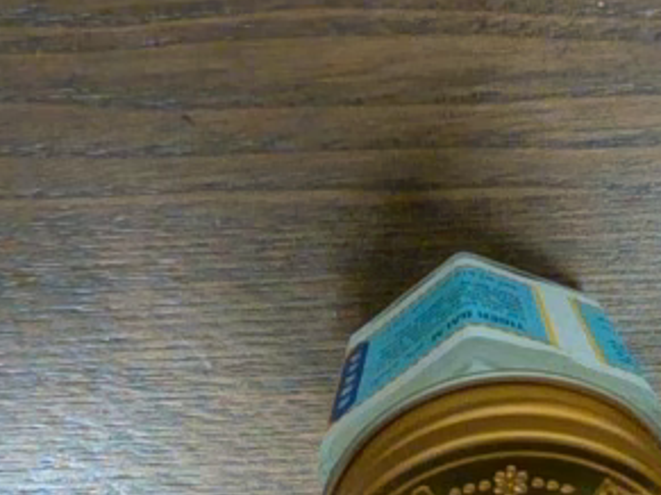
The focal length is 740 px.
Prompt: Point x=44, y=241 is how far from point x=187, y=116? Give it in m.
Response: The distance separating point x=187, y=116 and point x=44, y=241 is roughly 0.031 m.

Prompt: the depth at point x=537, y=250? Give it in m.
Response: The distance between the lens and point x=537, y=250 is 0.114 m.

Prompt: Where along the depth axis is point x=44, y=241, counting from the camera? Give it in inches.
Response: Seen from the camera, point x=44, y=241 lies at a depth of 5.0 in.

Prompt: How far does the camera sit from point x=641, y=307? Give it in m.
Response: The range from the camera to point x=641, y=307 is 0.114 m.

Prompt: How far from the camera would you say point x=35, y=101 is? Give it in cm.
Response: Point x=35, y=101 sits 12.0 cm from the camera.

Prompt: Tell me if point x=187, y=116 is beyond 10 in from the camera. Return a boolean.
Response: False

